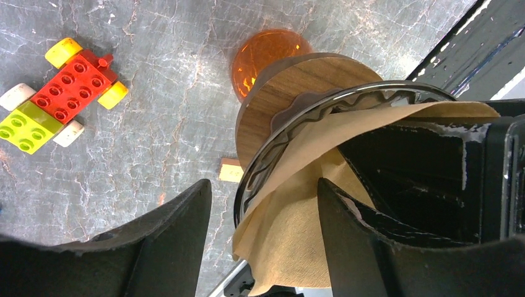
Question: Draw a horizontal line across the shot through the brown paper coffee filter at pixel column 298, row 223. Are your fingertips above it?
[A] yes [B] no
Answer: A

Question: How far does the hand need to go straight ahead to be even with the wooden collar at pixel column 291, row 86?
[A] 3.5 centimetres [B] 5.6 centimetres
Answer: A

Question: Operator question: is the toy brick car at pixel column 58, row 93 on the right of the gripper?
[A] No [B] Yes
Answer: A

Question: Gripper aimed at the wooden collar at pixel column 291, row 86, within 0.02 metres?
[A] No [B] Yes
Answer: A

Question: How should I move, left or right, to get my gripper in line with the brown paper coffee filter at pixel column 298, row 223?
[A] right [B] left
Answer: A

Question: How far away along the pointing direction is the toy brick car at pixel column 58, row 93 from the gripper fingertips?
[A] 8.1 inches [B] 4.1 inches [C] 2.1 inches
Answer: B

